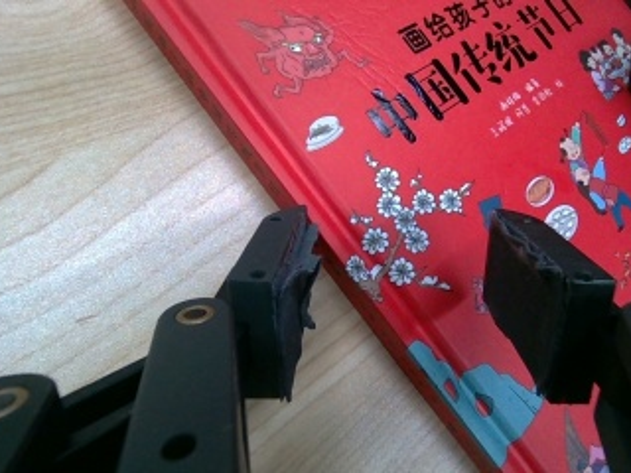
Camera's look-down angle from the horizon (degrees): 68 degrees
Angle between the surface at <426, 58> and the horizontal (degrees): 1 degree
